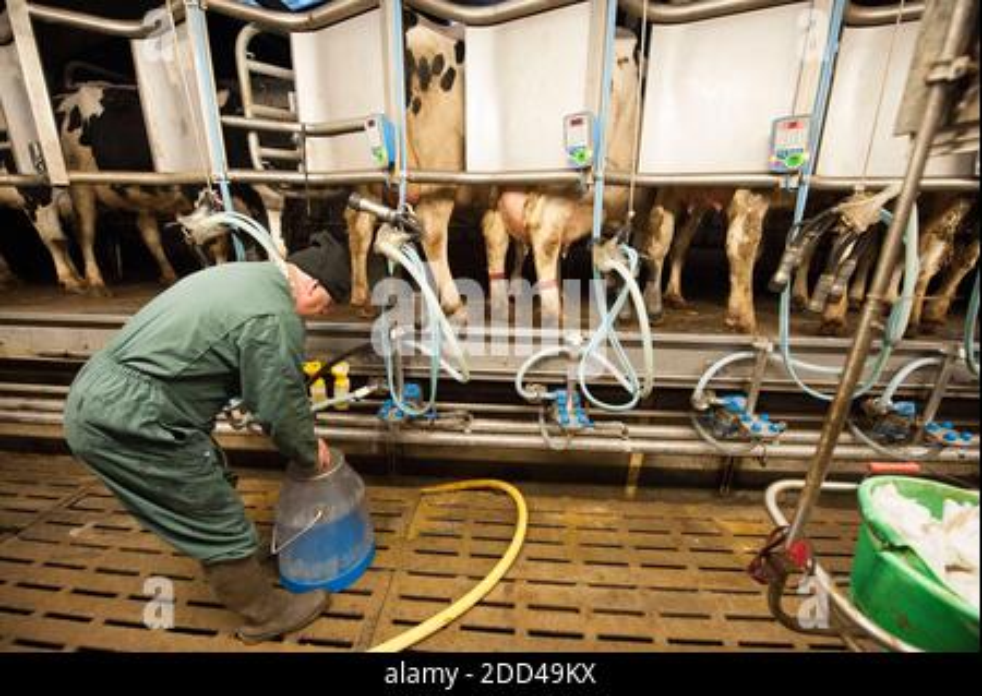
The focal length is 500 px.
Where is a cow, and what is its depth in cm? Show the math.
Location: (424, 153)
Edges: (367, 310), (444, 27)
Size in pixels = √((444 - 367)² + (310 - 27)²) = 293 px
Real size ≈ 152.0 cm
Distance from the camera = focal length × real size / size in pixels = 500 × 152.0 / 293 = 259.4 cm
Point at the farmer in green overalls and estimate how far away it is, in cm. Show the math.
Location: (184, 400)
Edges: (232, 265), (241, 636)
Size in pixels = √((241 - 232)² + (636 - 265)²) = 371 px
Real size ≈ 116.2 cm
Distance from the camera = focal length × real size / size in pixels = 500 × 116.2 / 371 = 156.6 cm
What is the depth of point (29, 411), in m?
2.554
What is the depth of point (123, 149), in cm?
342.2
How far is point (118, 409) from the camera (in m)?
1.493
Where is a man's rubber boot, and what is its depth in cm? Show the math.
Location: (260, 601)
Edges: (206, 574), (308, 622)
Size in pixels = √((308 - 206)² + (622 - 574)²) = 113 px
Real size ≈ 39.2 cm
Distance from the camera = focal length × real size / size in pixels = 500 × 39.2 / 113 = 173.5 cm
